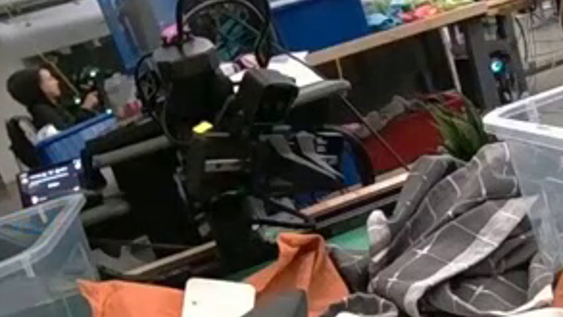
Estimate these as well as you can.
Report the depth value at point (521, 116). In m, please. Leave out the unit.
0.45
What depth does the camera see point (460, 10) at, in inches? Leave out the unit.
102
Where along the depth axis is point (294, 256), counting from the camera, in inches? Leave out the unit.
20
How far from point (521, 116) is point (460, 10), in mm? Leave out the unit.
2292
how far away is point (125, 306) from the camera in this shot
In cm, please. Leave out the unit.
46
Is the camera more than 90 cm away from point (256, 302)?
nope
